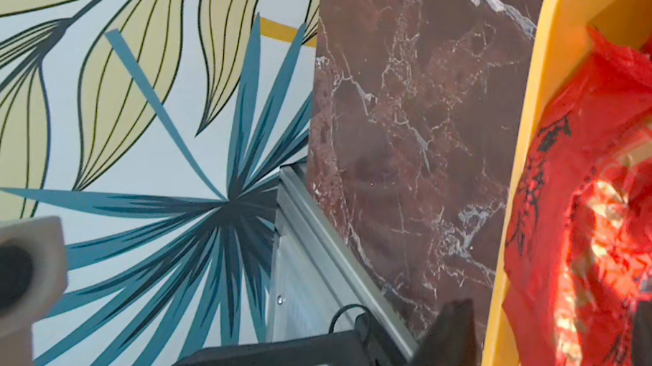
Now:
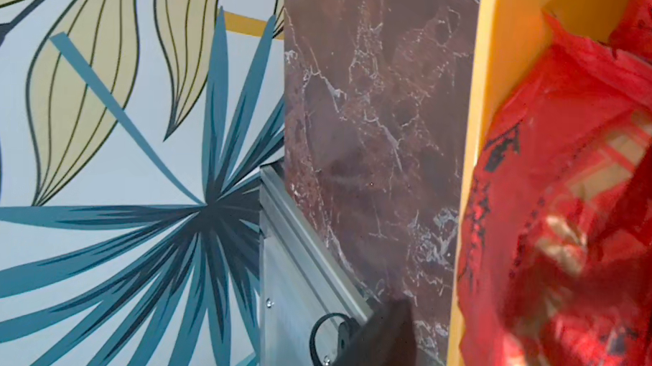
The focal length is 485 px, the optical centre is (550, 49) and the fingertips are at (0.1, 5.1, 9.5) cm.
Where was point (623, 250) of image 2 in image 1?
out of view
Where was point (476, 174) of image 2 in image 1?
[529, 155]
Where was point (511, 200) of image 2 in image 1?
[565, 171]
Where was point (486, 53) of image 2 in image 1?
[542, 58]
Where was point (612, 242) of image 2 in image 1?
[647, 203]
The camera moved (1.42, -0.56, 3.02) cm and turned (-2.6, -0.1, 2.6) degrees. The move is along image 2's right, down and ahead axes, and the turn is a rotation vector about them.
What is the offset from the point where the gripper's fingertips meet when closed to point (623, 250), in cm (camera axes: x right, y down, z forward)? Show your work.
In image 1: out of view, so can't triangulate
Depth by eye ≈ 9.5 cm
Right of the camera ≈ 1.4 cm
Down from the camera ≈ 3.7 cm
Offset = (right, down, depth) - fingertips = (1.4, 3.7, 9.5) - (0.1, 5.1, 9.5) = (1.3, -1.4, 0.0) cm
Between the fingers? maybe
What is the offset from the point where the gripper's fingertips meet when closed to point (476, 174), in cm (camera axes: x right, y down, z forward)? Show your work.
In image 1: (529, 155)
Lens distortion: small
Corrected for the turn = (529, 155) rotated by (2.6, 0.1, -2.6) degrees = (534, 133)
Parallax in x = 534 - 476 = 58 px
Pixels from centre = 534 - 550 = -16 px
Depth = (focal length × move right - pixels from centre × move ahead) / parallax = (485 × 1.42 - (-16) × 3.02) / 58 = (688.7 - (-48.32)) / 58 = 737.02 / 58 = 12.7 cm
Right of the camera ≈ -1.9 cm
Down from the camera ≈ 3.0 cm
Offset = (right, down, depth) - fingertips = (-1.9, 3.0, 12.7) - (0.1, 5.1, 9.5) = (-2.0, -2.1, 3.2) cm
Between the fingers? no
